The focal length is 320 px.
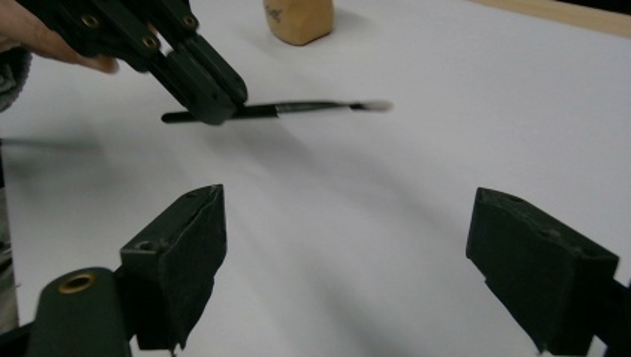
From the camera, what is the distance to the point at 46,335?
0.048 meters

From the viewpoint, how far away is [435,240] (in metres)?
0.190

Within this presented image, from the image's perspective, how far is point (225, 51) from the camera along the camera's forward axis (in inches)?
14.99

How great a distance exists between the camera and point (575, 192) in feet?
0.650

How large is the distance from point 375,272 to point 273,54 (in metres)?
0.275

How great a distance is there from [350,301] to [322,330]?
2.1 cm

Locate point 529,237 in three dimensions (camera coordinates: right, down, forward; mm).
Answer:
(49, 14, 74)

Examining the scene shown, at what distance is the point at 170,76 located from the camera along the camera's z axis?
15.6 centimetres

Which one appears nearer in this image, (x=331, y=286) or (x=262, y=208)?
(x=331, y=286)

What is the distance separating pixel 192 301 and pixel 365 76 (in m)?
0.278

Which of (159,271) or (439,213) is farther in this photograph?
(439,213)

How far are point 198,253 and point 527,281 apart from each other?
0.253ft

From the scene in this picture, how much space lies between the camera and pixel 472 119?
0.252 metres

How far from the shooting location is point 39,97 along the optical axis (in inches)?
14.27

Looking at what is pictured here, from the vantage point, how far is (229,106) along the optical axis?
163 millimetres

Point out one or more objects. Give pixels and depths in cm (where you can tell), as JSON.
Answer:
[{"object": "cup", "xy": [298, 17], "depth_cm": 34.2}, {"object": "brush", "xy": [313, 109]}]

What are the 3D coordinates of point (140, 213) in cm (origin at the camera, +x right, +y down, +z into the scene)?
(-12.7, 2.6, 23.4)
